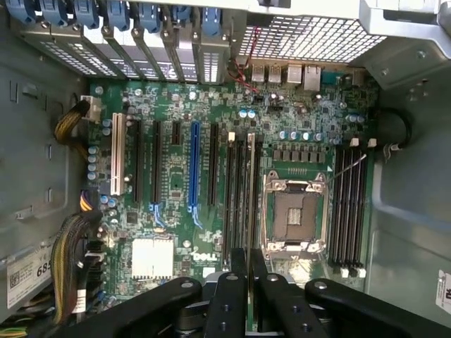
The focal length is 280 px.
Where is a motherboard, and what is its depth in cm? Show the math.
Position in the image: (202, 170)
Edge pixels: (95, 190), (333, 182)
Size in the image = sqrt((333 - 95)^2 + (190 - 182)^2) = 238 px
Physical size ≈ 26.4 cm
Depth = focal length * physical size / size in the image = 280 * 26.4 / 238 = 31.1 cm
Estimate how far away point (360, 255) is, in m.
0.320
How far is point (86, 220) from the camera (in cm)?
23.3
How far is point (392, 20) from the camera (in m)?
0.176
